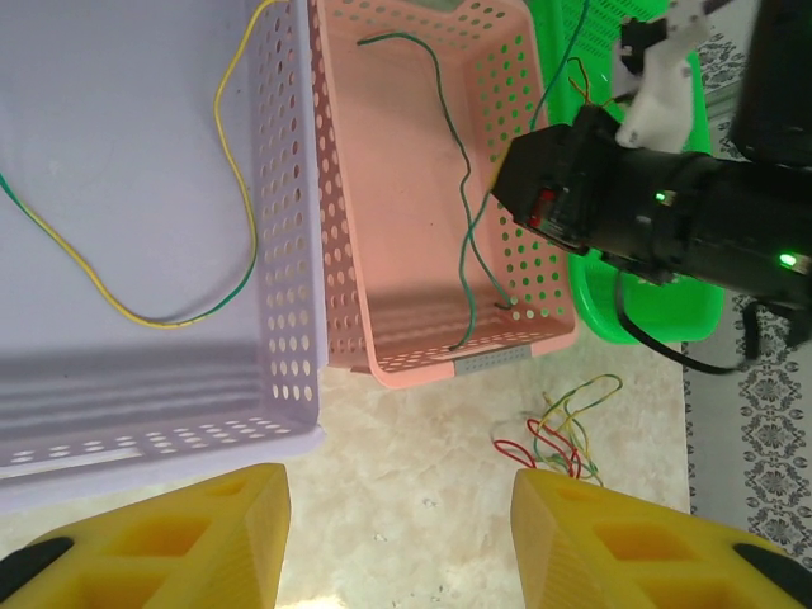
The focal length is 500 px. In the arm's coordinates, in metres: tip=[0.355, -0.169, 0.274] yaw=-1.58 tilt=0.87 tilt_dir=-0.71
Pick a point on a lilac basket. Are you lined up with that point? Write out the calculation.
Lilac basket: at (114, 405)
Going straight down, the gripper lands at: (141, 422)
Offset right in the picture ≈ -0.015 m
Offset up in the picture ≈ 0.010 m
Picture right, in the arm's axes = (cos(yaw), sin(yaw)) = (cos(-1.58), sin(-1.58)) = (-0.009, -1.000)
Picture up, in the arm's axes = (-sin(yaw), cos(yaw)) = (1.000, -0.009)
Move = offset right × picture right + offset up × picture up = -0.015 × (-0.009, -1.000) + 0.010 × (1.000, -0.009) = (0.010, 0.015) m
Goal = tip + move = (0.355, -0.169) + (0.010, 0.015) = (0.365, -0.154) m
Distance to move = √(0.010² + 0.015²) = 0.018 m
Lined up (within 0.02 m)? 0.018 < 0.02, so yes
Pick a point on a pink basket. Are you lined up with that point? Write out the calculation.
Pink basket: at (390, 161)
Going straight down, the gripper lands at: (141, 422)
Offset right in the picture ≈ 0.172 m
Offset up in the picture ≈ 0.211 m
Picture right, in the arm's axes = (cos(yaw), sin(yaw)) = (cos(-1.58), sin(-1.58)) = (-0.009, -1.000)
Picture up, in the arm's axes = (-sin(yaw), cos(yaw)) = (1.000, -0.009)
Move = offset right × picture right + offset up × picture up = 0.172 × (-0.009, -1.000) + 0.211 × (1.000, -0.009) = (0.209, -0.174) m
Goal = tip + move = (0.355, -0.169) + (0.209, -0.174) = (0.564, -0.343) m
Distance to move = √(0.209² + (-0.174)²) = 0.272 m
Lined up (within 0.02 m)? 0.272 ≥ 0.02, so no
